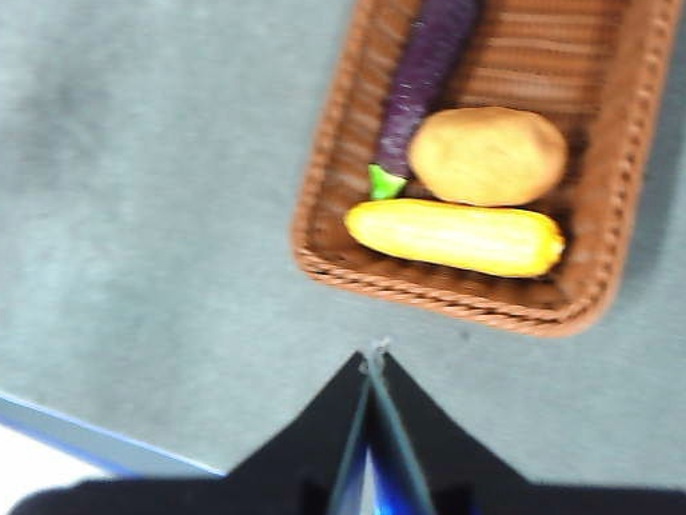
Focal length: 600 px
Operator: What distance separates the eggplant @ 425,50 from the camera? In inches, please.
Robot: approximately 14.9 inches
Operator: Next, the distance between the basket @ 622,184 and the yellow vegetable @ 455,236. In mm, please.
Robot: approximately 93 millimetres
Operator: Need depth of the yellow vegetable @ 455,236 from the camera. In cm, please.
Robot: approximately 34.6 centimetres
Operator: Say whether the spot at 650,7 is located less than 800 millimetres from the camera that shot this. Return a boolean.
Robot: true
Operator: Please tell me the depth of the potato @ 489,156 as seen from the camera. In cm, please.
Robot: approximately 32.9 centimetres
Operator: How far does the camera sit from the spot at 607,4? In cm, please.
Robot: approximately 38.3 centimetres
